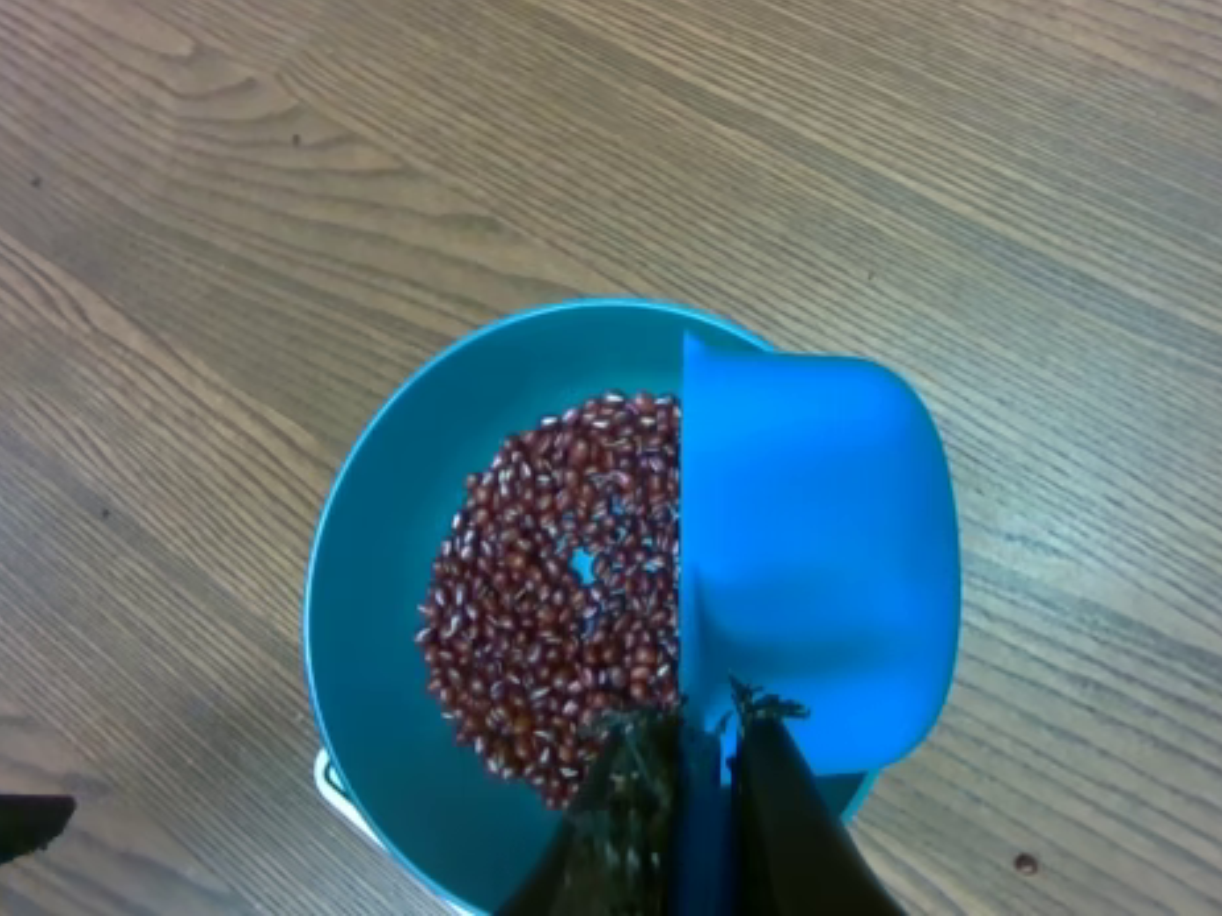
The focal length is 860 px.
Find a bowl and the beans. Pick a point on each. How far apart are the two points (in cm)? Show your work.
Bowl: pixel (362, 537), depth: about 25.2 cm
Beans: pixel (547, 613), depth: about 27.7 cm
Offset across the image: about 5.7 cm
Depth offset = 27.7 - 25.2 = 2.5 cm
Straight-line distance = sqrt(offset across the image^2 + depth offset^2) = sqrt(5.7^2 + 2.5^2) = 6.2 cm
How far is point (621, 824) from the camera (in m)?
0.06
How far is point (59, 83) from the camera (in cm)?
41.0
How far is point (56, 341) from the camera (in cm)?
38.8
